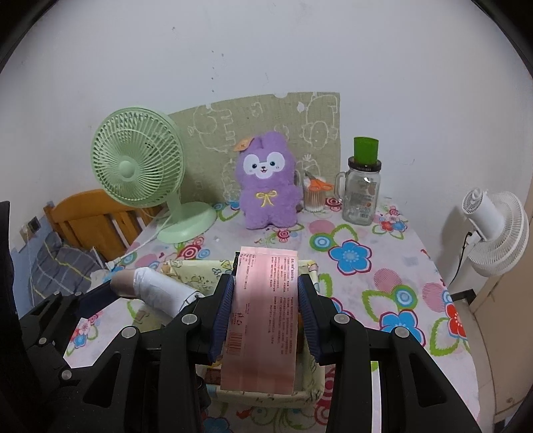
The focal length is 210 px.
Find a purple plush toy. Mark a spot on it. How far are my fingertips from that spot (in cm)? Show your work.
Where the fingertips would meet: pixel (266, 284), depth ≈ 12.9 cm
Purple plush toy: pixel (270, 196), depth ≈ 42.6 cm
Forward = object depth − fingertip depth = 42.6 − 12.9 = 29.7 cm
Right of the fingertips ≈ 1.2 cm
Down from the fingertips ≈ -10.3 cm
Total distance = √(forward² + right² + down²) = √(29.7² + 1.2² + (-10.3)²) = 31.5 cm
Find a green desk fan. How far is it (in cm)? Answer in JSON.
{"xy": [137, 158], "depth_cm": 29.9}
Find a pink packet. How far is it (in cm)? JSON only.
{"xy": [260, 350], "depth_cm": 9.7}
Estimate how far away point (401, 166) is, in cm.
46.3
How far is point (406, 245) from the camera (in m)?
0.352
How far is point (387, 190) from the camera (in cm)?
51.1
